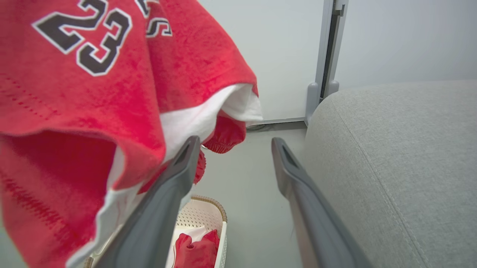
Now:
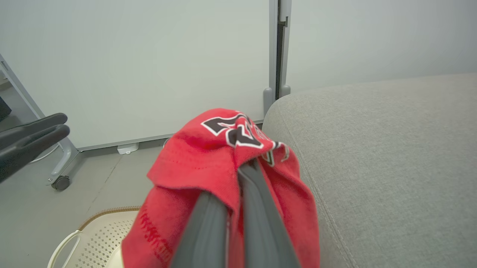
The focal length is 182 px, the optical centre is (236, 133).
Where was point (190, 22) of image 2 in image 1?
[239, 11]
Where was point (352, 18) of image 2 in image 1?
[420, 8]
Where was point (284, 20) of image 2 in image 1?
[340, 8]
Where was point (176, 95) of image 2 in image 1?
hidden
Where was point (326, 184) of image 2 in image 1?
[404, 193]
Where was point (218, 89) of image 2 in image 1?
[260, 83]
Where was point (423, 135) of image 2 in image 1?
out of view
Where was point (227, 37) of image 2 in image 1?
[275, 26]
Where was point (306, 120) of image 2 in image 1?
[371, 118]
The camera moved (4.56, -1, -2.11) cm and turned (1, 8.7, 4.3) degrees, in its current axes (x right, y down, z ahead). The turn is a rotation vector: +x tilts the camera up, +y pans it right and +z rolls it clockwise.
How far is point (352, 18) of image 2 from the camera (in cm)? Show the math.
In image 1: (420, 8)
Lens distortion: too large to triangulate
Depth by eye ≈ 64.7 cm
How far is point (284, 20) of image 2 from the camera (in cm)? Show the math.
In image 1: (340, 8)
Lens distortion: too large to triangulate
Depth by eye ≈ 63.5 cm
